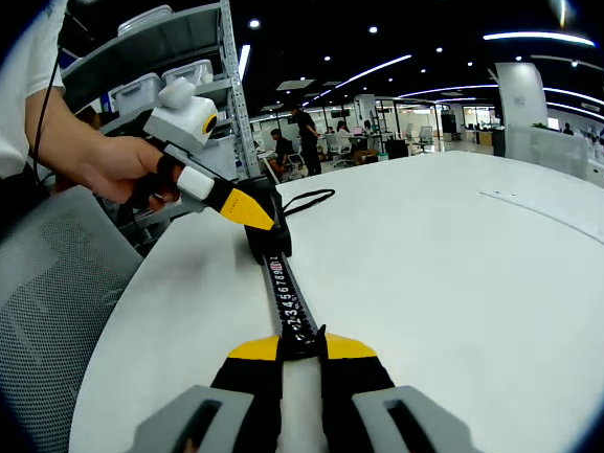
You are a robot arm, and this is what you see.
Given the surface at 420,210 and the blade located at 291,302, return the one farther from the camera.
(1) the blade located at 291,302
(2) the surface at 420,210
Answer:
(2)
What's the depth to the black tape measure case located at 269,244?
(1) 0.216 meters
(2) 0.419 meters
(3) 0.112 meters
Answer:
(1)
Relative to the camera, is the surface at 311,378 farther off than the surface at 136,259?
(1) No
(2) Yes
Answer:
(1)
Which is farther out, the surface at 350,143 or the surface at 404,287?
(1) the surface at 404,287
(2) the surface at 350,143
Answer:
(2)
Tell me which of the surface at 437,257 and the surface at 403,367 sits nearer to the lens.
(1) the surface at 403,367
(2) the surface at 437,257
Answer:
(1)
